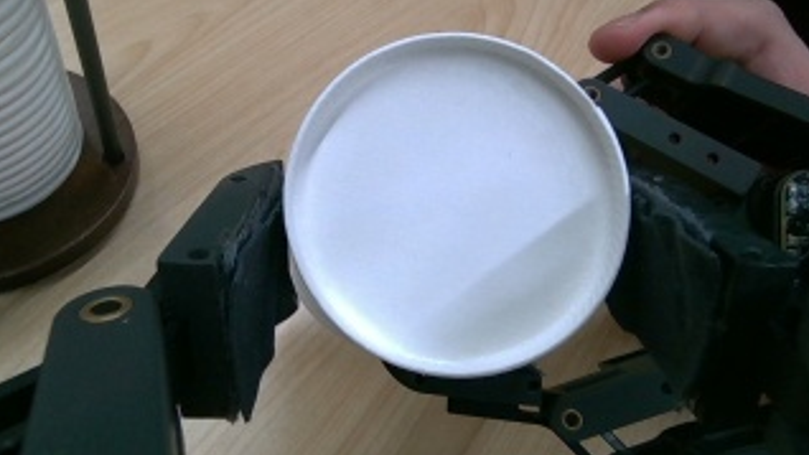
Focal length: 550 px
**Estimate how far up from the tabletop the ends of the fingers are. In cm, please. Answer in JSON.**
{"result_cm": 11.3}

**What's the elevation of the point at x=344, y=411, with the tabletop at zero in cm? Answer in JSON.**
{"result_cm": 0.0}

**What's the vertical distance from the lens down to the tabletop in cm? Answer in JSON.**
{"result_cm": 20.5}

